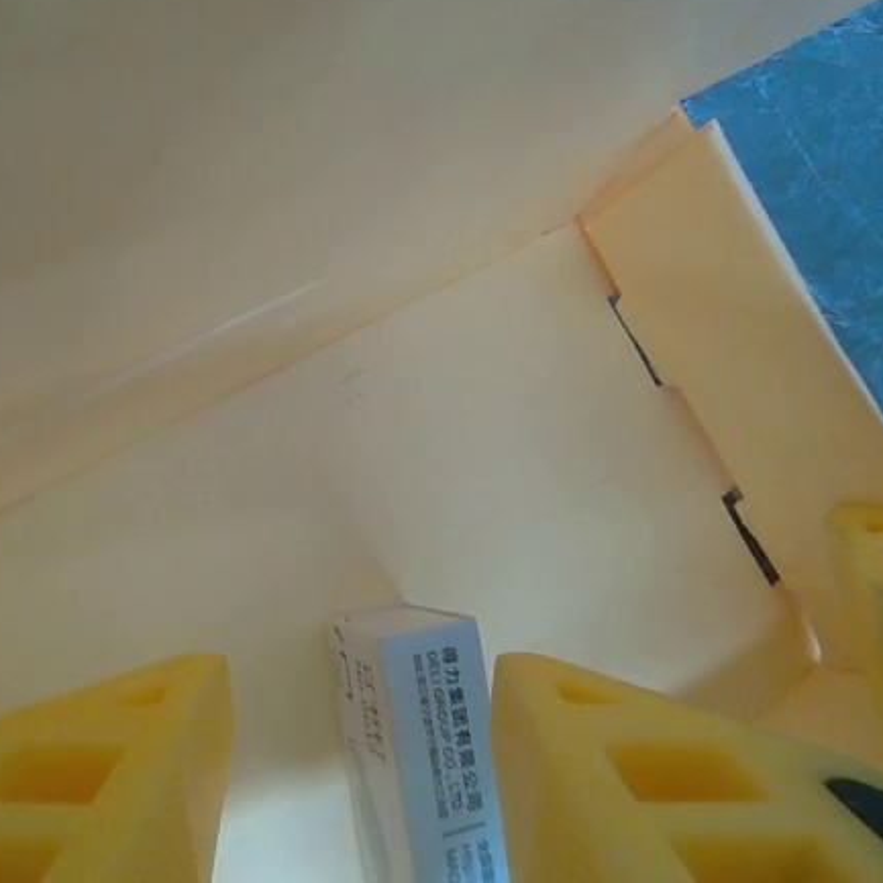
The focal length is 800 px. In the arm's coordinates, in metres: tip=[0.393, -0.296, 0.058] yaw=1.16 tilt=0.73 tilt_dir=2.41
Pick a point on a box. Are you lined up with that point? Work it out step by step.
Box: pixel (412, 678)
Where the gripper would land if lowered vertically: (293, 661)
Error right in the picture ≈ 0.013 m
Error up in the picture ≈ 0.000 m
Picture right, in the arm's axes = (cos(yaw), sin(yaw)) = (cos(1.16), sin(1.16)) = (0.399, 0.917)
Picture up, in the arm's axes = (-sin(yaw), cos(yaw)) = (-0.917, 0.399)
Move = error right * picture right + error up * picture up = 0.013 * (0.399, 0.917) + 0.000 * (-0.917, 0.399) = (0.005, 0.012) m
Goal = tip + move = (0.393, -0.296) + (0.005, 0.012) = (0.398, -0.284) m
Distance to move = sqrt(0.005^2 + 0.012^2) = 0.013 m
Lined up (within 0.02 m)? 0.013 < 0.02, so yes
